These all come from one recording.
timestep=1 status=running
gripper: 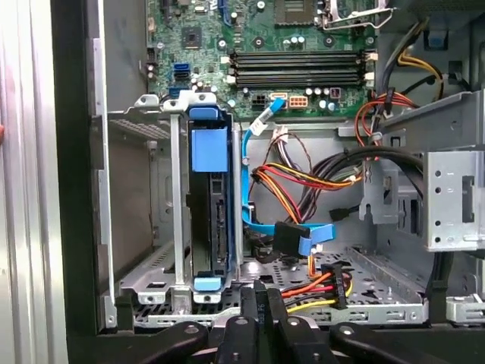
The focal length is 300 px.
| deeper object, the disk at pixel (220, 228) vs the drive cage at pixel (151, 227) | the drive cage |
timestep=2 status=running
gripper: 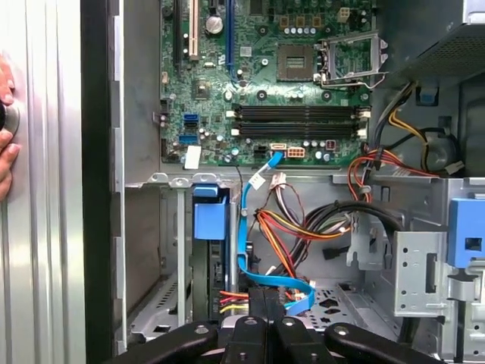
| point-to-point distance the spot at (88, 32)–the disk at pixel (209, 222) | 15.1 centimetres |
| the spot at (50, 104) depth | 37.7 centimetres |
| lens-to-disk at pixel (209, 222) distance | 21.6 centimetres |
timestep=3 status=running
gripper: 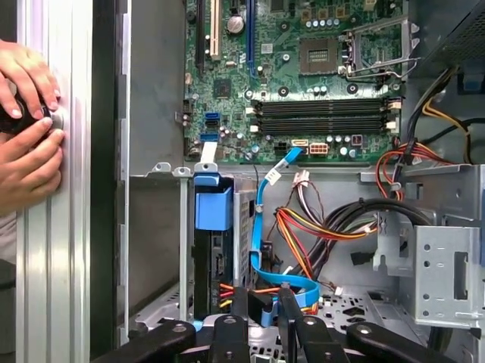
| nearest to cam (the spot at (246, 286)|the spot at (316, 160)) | the spot at (246, 286) |
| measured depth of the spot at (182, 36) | 36.0 centimetres |
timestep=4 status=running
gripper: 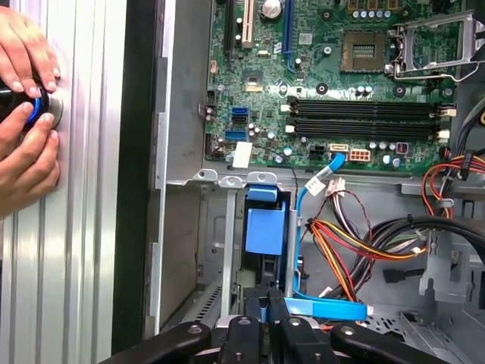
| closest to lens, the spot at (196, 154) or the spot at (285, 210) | the spot at (285, 210) |
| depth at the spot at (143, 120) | 16.8 centimetres |
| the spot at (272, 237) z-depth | 17.5 centimetres |
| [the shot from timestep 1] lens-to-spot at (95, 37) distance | 17.3 centimetres |
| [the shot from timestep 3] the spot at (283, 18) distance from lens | 33.7 centimetres |
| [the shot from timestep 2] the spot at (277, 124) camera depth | 34.1 centimetres |
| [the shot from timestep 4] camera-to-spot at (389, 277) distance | 31.0 centimetres |
